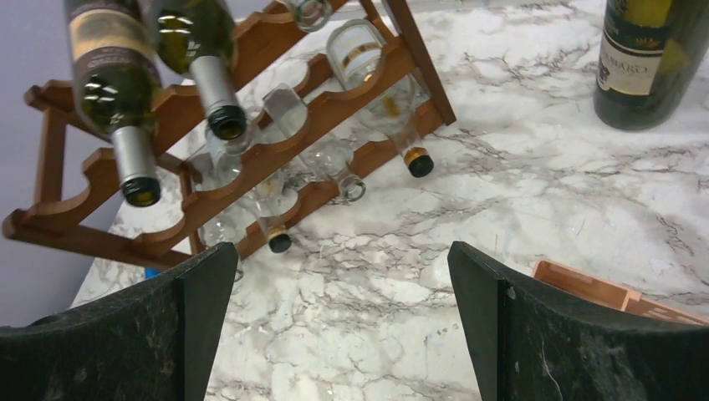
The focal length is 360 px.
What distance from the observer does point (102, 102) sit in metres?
0.312

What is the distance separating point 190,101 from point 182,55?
0.037m

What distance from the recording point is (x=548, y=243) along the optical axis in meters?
0.371

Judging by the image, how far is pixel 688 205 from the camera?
32.9cm

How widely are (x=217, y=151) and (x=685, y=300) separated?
1.840ft

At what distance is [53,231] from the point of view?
1.207ft

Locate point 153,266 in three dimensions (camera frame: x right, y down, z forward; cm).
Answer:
(-26.4, 8.3, 46.7)

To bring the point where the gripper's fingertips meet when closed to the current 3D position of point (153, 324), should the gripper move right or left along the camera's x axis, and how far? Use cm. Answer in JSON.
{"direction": "left", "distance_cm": 4.4}

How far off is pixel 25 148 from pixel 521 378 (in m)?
0.871

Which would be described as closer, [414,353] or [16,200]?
[414,353]

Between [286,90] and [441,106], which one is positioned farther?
[286,90]

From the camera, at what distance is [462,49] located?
505 mm

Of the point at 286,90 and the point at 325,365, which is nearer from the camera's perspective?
the point at 325,365

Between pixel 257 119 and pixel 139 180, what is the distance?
0.350 metres

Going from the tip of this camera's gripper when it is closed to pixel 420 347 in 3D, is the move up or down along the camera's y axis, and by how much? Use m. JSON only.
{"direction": "down", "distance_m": 0.139}

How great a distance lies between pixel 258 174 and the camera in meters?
0.419

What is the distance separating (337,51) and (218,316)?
44.5cm

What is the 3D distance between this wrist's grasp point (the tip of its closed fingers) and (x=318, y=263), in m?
0.350

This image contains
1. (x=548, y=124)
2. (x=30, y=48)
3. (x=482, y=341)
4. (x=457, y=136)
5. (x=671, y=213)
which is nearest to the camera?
(x=482, y=341)

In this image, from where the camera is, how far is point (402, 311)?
417 millimetres

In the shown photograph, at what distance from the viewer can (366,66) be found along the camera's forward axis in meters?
0.453

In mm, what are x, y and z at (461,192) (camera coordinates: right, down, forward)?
(126, -12, 433)

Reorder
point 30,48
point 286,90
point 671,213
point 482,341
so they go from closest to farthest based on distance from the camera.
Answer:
point 482,341, point 671,213, point 286,90, point 30,48

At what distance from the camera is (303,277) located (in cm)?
49.3

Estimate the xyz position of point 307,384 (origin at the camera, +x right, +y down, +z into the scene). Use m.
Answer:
(-0.060, 0.221, 0.438)

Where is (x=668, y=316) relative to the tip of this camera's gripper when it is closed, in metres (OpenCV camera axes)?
(0.224, 0.061, 0.103)

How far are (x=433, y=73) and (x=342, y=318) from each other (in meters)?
0.305
